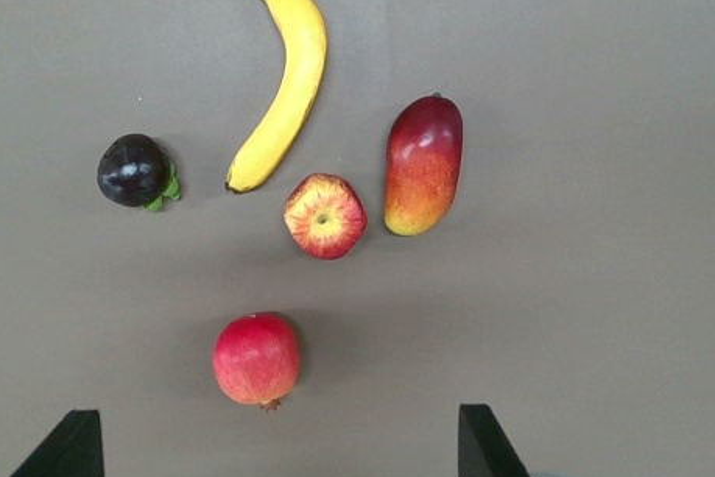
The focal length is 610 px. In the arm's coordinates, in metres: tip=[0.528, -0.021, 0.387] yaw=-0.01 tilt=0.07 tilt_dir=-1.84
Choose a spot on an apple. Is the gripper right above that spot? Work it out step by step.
Apple: at (323, 209)
Where the gripper would land: (317, 204)
Gap right in the picture ≈ 0.005 m
Gap up in the picture ≈ -0.004 m
Picture right, in the arm's axes = (cos(yaw), sin(yaw)) = (cos(-0.01), sin(-0.01)) = (1.000, -0.010)
Picture up, in the arm's axes = (-sin(yaw), cos(yaw)) = (0.010, 1.000)
Move = gap right × picture right + gap up × picture up = 0.005 × (1.000, -0.010) + (-0.004) × (0.010, 1.000) = (0.005, -0.004) m
Target = tip + move = (0.528, -0.021) + (0.005, -0.004) = (0.533, -0.025) m
Distance to move = √(0.005² + (-0.004)²) = 0.006 m
Lined up (within 0.02 m)? 0.006 < 0.02, so yes
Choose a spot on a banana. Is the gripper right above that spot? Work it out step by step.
Banana: at (298, 21)
Where the gripper would land: (317, 204)
Gap right in the picture ≈ -0.013 m
Gap up in the picture ≈ 0.150 m
Picture right, in the arm's axes = (cos(yaw), sin(yaw)) = (cos(-0.01), sin(-0.01)) = (1.000, -0.010)
Picture up, in the arm's axes = (-sin(yaw), cos(yaw)) = (0.010, 1.000)
Move = gap right × picture right + gap up × picture up = -0.013 × (1.000, -0.010) + 0.150 × (0.010, 1.000) = (-0.011, 0.150) m
Target = tip + move = (0.528, -0.021) + (-0.011, 0.150) = (0.517, 0.129) m
Distance to move = √((-0.011)² + 0.150²) = 0.150 m
Lined up (within 0.02 m)? 0.150 ≥ 0.02, so no
